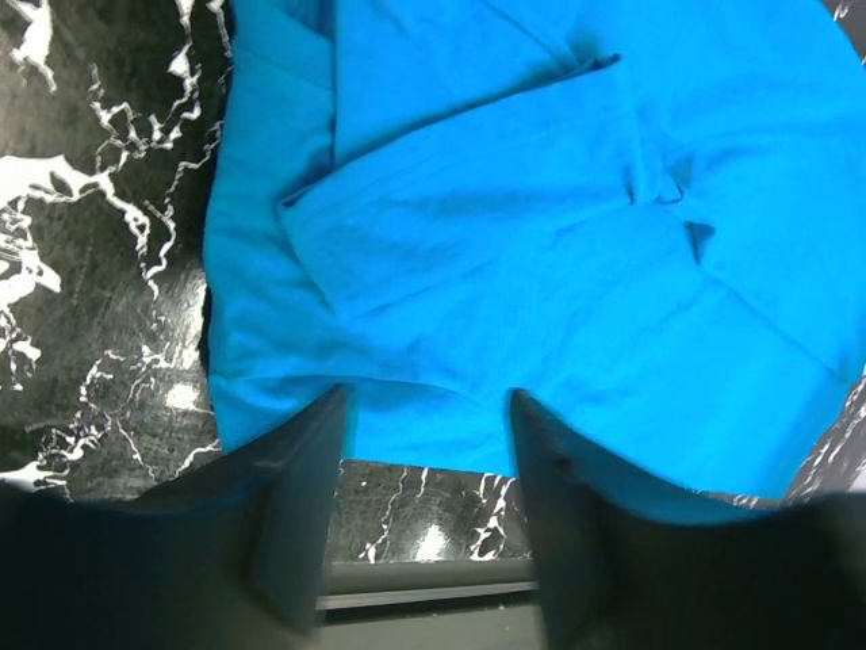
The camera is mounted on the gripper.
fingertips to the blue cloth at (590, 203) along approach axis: 125 millimeters
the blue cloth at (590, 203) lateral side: right
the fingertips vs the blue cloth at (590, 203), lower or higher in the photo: lower
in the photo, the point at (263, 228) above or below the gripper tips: above
